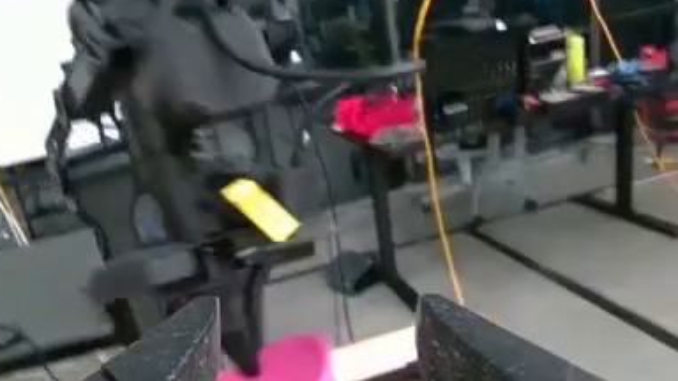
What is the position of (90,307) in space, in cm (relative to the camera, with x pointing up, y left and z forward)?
(-22.1, 46.9, 102.4)

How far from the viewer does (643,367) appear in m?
2.127

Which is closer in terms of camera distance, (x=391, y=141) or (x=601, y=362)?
(x=601, y=362)

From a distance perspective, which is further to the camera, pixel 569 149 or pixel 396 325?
pixel 569 149

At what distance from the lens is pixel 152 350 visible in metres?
0.076

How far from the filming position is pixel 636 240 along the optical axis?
3.114 m

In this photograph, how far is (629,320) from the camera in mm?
2421

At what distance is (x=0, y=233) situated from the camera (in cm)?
322.9

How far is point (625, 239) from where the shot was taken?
10.338ft

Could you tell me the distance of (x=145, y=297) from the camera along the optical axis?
300 millimetres

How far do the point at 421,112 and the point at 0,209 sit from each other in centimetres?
246.1

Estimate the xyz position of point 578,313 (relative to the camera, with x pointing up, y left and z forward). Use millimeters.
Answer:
(-520, -993, 2518)

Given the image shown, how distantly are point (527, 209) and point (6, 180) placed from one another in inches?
123.66

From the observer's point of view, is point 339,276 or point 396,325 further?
point 339,276

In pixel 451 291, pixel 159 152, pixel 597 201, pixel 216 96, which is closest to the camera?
pixel 216 96

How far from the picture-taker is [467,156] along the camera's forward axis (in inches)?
147.16

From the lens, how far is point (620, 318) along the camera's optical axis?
2440mm

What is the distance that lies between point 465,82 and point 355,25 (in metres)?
1.534

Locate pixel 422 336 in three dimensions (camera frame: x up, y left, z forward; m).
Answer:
(-0.026, -0.015, 0.103)

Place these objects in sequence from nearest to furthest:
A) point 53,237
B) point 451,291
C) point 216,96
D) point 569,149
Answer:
1. point 216,96
2. point 53,237
3. point 451,291
4. point 569,149

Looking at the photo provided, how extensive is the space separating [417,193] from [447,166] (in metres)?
0.400

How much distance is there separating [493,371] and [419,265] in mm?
3130

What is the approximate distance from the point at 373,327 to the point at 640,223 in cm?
167.7
